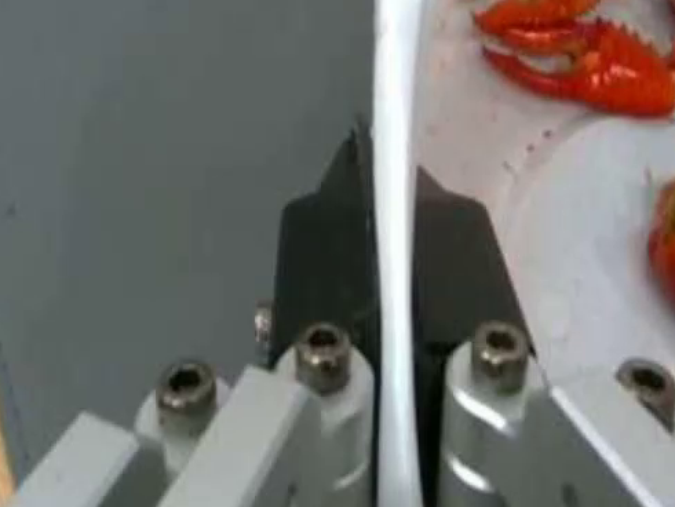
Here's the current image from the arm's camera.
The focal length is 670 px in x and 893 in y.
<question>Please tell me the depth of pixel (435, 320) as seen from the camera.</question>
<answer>0.098 m</answer>
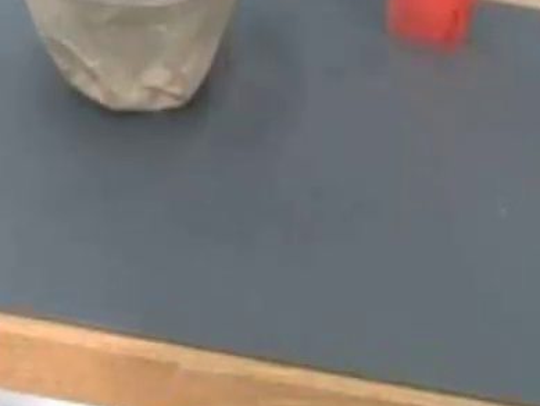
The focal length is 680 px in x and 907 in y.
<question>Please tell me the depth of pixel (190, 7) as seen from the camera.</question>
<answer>0.308 m</answer>
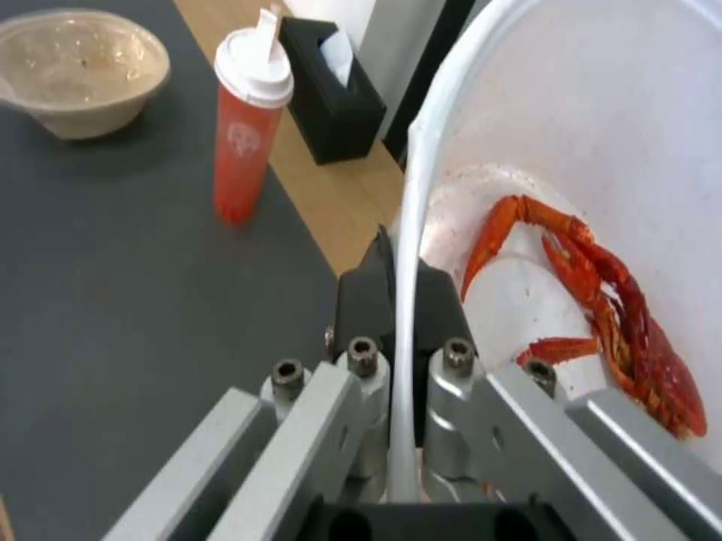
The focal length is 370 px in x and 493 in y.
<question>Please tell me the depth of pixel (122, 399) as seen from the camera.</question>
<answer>0.382 m</answer>
